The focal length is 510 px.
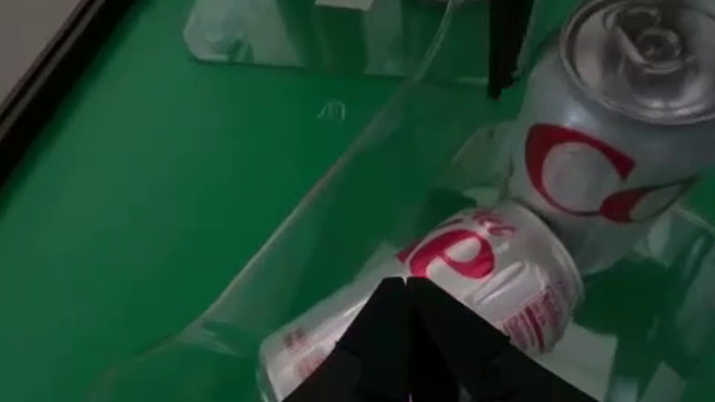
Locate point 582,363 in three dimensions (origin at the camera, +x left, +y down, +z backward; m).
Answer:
(-0.109, 0.078, -0.245)

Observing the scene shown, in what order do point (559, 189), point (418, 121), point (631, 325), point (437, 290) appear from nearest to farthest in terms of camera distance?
point (437, 290) → point (559, 189) → point (631, 325) → point (418, 121)

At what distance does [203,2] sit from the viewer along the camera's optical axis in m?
0.382

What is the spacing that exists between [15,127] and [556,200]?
1.120ft

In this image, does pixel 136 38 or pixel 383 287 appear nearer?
pixel 383 287

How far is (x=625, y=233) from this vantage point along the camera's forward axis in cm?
19.4

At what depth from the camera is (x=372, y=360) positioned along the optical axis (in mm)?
69

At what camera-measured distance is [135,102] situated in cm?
35.2

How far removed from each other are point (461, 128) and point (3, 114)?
0.992ft

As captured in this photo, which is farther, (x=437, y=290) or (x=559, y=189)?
(x=559, y=189)

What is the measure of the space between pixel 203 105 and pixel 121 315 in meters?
0.145

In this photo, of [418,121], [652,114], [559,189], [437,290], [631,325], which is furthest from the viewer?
[418,121]

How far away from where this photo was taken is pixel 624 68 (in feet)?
0.512

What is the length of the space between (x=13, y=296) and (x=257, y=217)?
152mm

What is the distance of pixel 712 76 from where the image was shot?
15.3cm

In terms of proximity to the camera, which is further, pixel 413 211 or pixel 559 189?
pixel 413 211

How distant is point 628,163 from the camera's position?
0.161 m

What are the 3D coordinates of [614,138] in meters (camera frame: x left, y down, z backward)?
(-0.078, -0.019, -0.156)

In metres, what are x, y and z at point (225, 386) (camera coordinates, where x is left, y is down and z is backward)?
(0.068, 0.095, -0.259)

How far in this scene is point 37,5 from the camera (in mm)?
402

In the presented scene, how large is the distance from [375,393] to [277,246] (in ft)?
0.775

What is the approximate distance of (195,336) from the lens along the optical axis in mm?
274

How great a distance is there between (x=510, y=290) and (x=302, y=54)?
23.0cm
